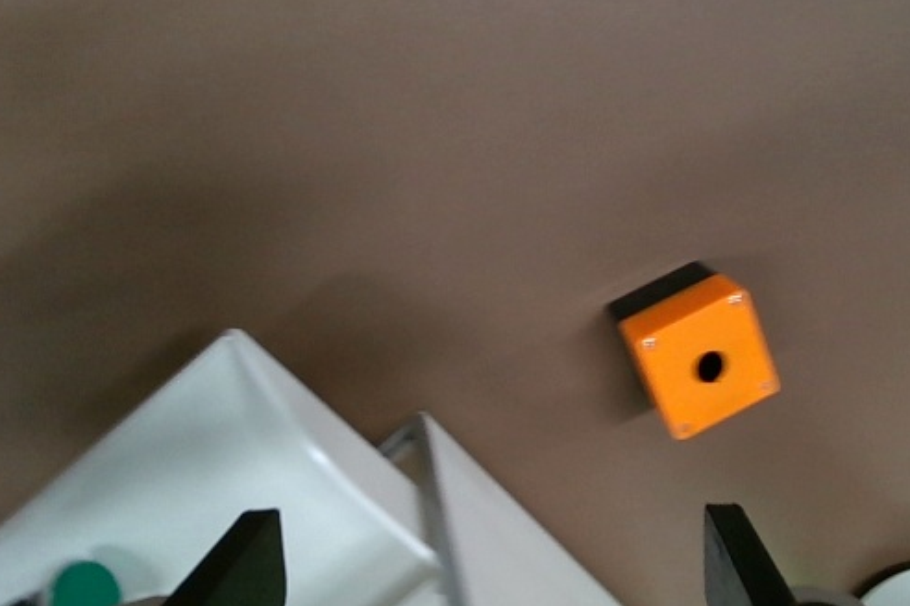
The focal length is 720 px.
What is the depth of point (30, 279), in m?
0.394
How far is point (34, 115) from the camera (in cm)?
37.2
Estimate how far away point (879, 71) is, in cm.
47.1
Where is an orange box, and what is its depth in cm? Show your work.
Position in the image: (690, 329)
Edge pixels: (664, 275), (734, 414)
Span in the image = √((734 - 664)² + (414 - 275)²) = 156 px
True span ≈ 9.9 cm
Distance = focal length × true span / span in the image = 720 × 9.9 / 156 = 45.7 cm
